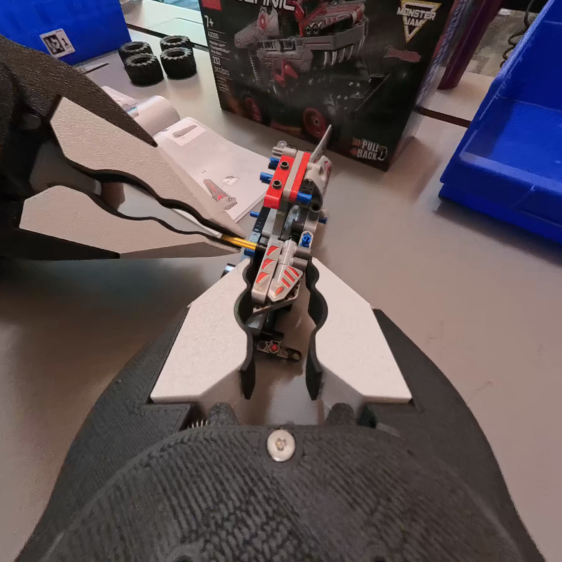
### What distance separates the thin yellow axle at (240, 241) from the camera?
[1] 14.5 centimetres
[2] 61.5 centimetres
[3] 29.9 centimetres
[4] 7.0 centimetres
1

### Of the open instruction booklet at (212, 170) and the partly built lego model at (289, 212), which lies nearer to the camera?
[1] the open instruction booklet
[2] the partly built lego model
2

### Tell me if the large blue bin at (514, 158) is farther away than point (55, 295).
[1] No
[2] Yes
2

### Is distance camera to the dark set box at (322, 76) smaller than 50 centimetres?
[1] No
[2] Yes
2

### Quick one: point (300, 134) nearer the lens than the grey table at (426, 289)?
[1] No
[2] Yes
1

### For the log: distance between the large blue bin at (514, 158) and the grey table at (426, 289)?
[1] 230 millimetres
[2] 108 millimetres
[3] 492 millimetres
1

